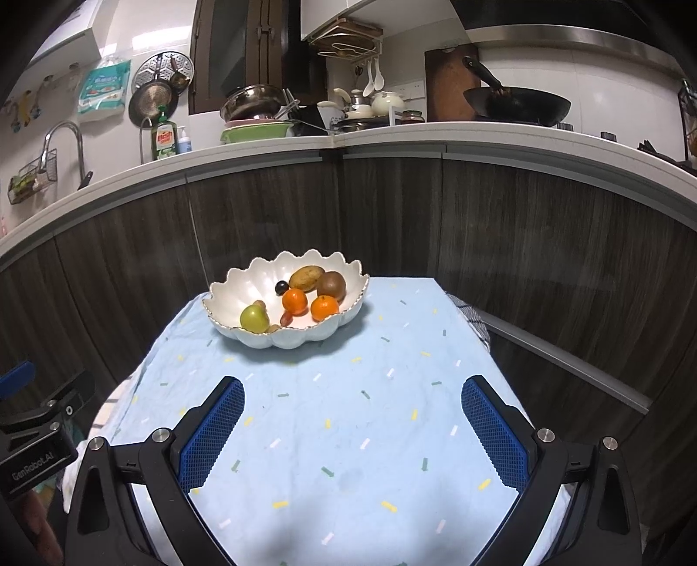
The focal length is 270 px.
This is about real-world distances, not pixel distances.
The distance from the spot at 235,475 to the spot at 262,212 is 63.7 cm.
Between the spot at 529,149 and the spot at 262,212, the one that lies farther from the camera is the spot at 262,212.
Looking through the camera, the spot at 176,112 is about 73.3 cm away.
The depth of the spot at 344,81 is 108.1 cm.
From the viewpoint of this photo, the spot at 303,75 is 106.0 cm away.
